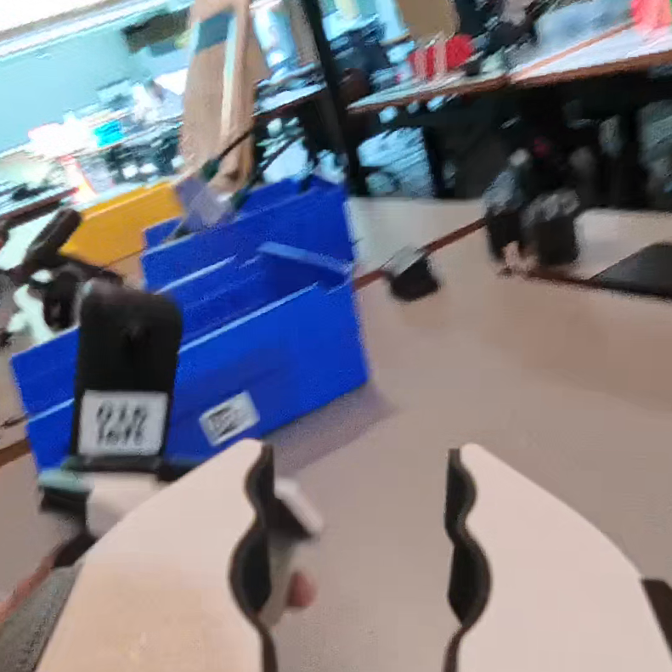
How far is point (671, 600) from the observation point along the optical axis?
0.273 ft

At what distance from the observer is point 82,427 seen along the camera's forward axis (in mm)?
329

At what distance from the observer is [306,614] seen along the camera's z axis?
36.0 centimetres

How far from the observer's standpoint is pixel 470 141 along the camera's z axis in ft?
11.702

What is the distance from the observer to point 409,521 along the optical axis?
41.3cm

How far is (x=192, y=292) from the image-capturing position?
2.412ft

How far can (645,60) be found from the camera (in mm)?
1924
